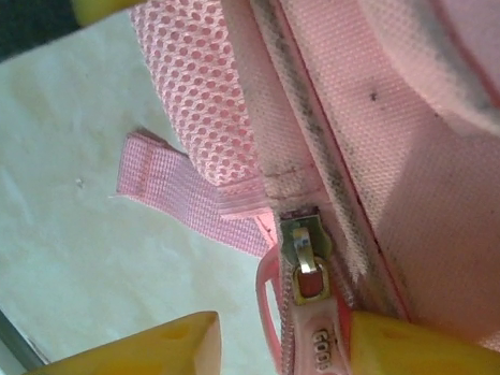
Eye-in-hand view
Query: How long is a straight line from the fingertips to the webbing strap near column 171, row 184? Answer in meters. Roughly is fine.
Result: 0.09 meters in a straight line.
